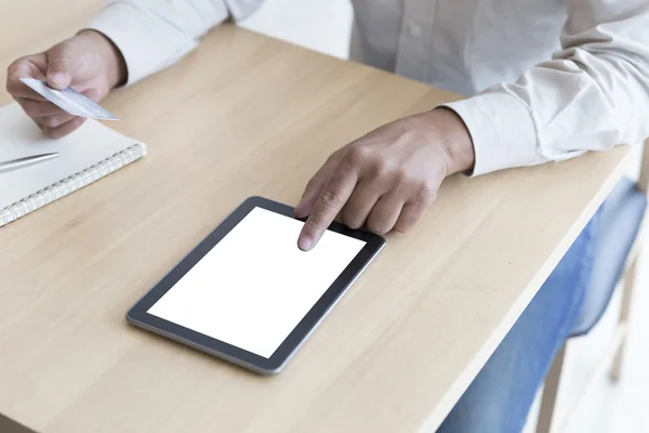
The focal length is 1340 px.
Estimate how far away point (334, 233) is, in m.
1.067
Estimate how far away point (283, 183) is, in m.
1.121
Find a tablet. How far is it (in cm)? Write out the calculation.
Pixel: (254, 286)
Edges: (135, 325), (382, 238)
Size in the image = sqrt((382 - 135)**2 + (325 - 238)**2) = 262 px
Physical size ~ 19.8 cm
Distance from the camera = focal length * physical size / size in the image = 1340 * 19.8 / 262 = 101.3 cm
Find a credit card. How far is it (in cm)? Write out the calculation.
Pixel: (70, 101)
Edges: (21, 80), (118, 119)
Size in the image = sqrt((118 - 21)**2 + (119 - 80)**2) = 105 px
Physical size ~ 8.9 cm
Distance from the camera = focal length * physical size / size in the image = 1340 * 8.9 / 105 = 113.6 cm
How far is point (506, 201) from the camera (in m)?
1.102
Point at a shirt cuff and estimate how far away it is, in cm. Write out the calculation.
Pixel: (499, 131)
Edges: (469, 97), (528, 165)
Size in the image = sqrt((528 - 469)**2 + (165 - 97)**2) = 90 px
Physical size ~ 7.5 cm
Distance from the camera = focal length * physical size / size in the image = 1340 * 7.5 / 90 = 111.7 cm
